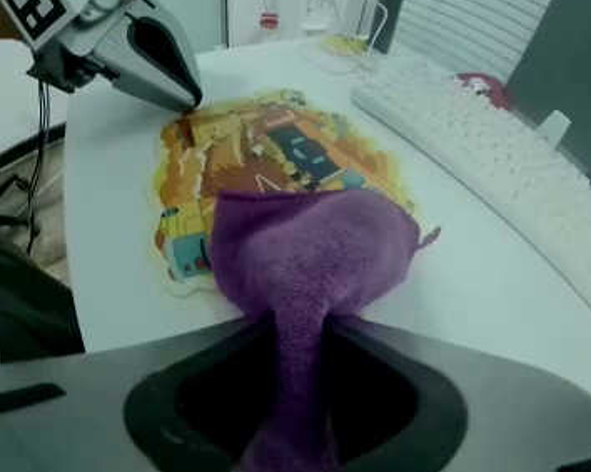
shallower of the point at x=486, y=55 and the point at x=111, y=102 = The point at x=111, y=102.
the point at x=177, y=279 z distance from camera = 5.6 inches.
camera depth of the point at x=274, y=114 = 9.0 inches.
